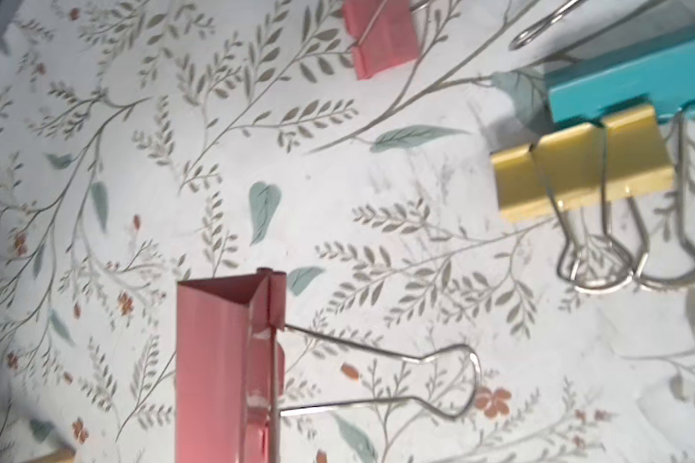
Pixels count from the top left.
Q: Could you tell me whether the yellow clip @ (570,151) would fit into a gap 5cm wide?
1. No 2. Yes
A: 2
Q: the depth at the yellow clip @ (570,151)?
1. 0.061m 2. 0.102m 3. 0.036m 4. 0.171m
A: 4
